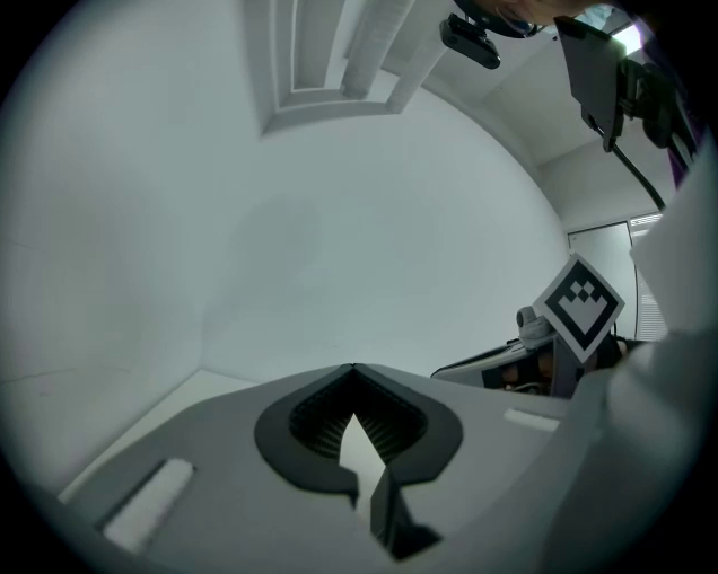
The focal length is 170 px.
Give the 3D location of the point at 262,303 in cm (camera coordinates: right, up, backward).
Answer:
(-28.6, -5.1, -46.4)

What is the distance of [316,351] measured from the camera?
0.50 m

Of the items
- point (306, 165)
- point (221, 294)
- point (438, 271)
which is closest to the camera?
point (221, 294)

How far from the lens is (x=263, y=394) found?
0.07 metres

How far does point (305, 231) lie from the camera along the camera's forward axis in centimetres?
50.9

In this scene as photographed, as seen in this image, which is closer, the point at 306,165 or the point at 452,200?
the point at 306,165

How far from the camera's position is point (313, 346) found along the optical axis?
499 millimetres

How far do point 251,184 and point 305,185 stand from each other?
186 millimetres

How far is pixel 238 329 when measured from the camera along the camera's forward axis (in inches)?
17.25

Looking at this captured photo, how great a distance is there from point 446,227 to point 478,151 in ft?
2.63

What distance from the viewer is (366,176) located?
1.896ft

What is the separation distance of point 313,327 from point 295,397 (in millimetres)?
455

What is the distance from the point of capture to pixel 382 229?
58.2 cm

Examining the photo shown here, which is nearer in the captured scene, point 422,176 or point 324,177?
point 324,177

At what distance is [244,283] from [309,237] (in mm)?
245

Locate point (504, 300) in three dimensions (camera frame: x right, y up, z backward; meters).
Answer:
(0.805, -0.077, -0.780)

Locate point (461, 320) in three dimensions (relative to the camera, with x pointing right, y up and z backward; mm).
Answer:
(444, -148, -671)

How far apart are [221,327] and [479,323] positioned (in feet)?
3.36

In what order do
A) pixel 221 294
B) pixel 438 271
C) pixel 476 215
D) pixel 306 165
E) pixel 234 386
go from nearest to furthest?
pixel 234 386, pixel 221 294, pixel 306 165, pixel 438 271, pixel 476 215

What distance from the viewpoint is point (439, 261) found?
0.65 metres

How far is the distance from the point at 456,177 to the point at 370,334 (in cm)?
88.0

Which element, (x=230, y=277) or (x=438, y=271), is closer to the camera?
(x=230, y=277)

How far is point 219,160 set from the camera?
422mm
